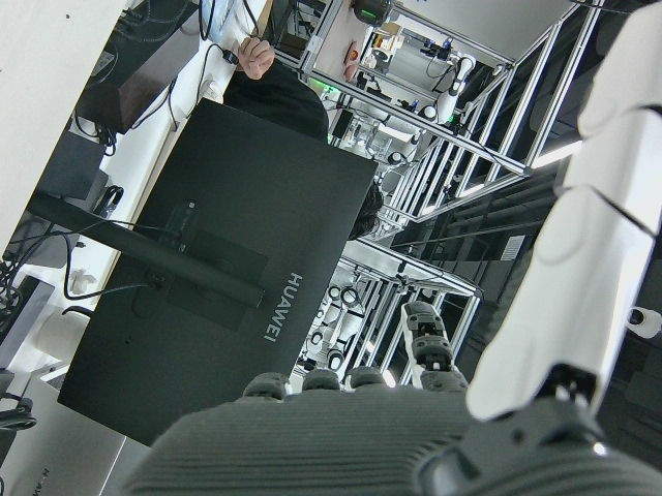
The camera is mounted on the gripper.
**Question:** Say which is more distant from the camera: the point at (546, 239) or the point at (454, 406).
**Answer:** The point at (454, 406)

**Question:** Say which is more distant from the camera: the point at (613, 268) or the point at (38, 87).
**Answer:** The point at (38, 87)

**Question:** Say which is more distant from the camera: the point at (154, 429) or the point at (537, 459).
**Answer:** The point at (154, 429)

**Question:** Find the depth of the point at (614, 475).
**Answer:** 7.8 centimetres

**Question:** How far do you reckon the point at (613, 268) is from the point at (154, 429)?
**Answer:** 73.8 centimetres

**Question:** How long would a straight line from the point at (546, 239) to the point at (614, 475) be?
**Answer:** 4.2 centimetres

